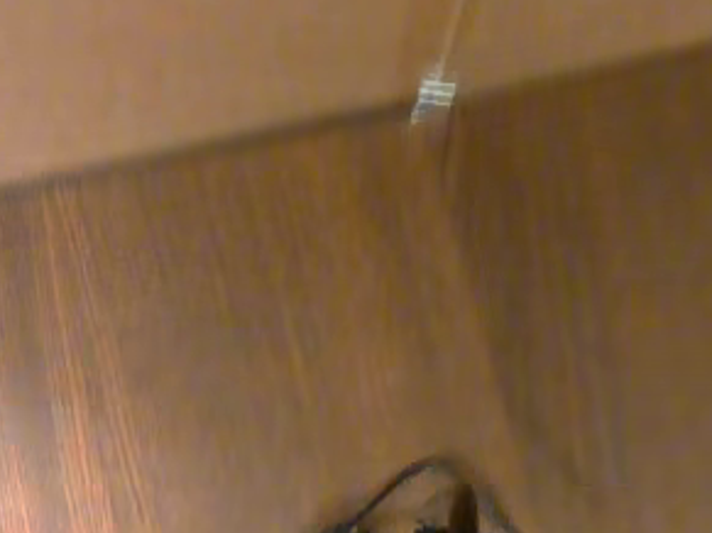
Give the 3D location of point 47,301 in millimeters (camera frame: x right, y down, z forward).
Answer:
(-152, 18, 424)

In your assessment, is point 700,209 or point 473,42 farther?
point 700,209

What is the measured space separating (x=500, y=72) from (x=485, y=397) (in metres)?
0.17

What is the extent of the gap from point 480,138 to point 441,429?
0.528 feet

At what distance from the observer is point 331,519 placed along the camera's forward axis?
0.40 m

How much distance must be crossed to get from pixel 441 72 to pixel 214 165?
12.9cm

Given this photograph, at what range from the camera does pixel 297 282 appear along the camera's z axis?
425mm

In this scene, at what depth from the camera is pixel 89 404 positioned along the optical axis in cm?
41.3

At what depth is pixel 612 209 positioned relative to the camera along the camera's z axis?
1.419ft

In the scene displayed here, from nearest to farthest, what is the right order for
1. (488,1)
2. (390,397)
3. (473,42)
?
(488,1), (473,42), (390,397)

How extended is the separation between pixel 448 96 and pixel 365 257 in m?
0.10

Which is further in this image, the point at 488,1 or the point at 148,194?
the point at 148,194

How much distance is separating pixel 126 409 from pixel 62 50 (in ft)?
0.59

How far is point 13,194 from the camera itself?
434 millimetres

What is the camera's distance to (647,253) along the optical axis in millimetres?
427

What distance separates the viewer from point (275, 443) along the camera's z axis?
40.9cm

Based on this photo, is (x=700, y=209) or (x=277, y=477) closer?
(x=277, y=477)

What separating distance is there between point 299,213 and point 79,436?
6.10 inches

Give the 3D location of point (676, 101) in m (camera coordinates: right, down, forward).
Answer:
(0.187, -0.097, 0.445)

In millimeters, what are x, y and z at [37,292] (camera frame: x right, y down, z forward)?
(-157, 13, 425)

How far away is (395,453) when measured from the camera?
0.41m

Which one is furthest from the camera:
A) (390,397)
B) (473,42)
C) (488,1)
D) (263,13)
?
(390,397)

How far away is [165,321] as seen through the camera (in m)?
0.42
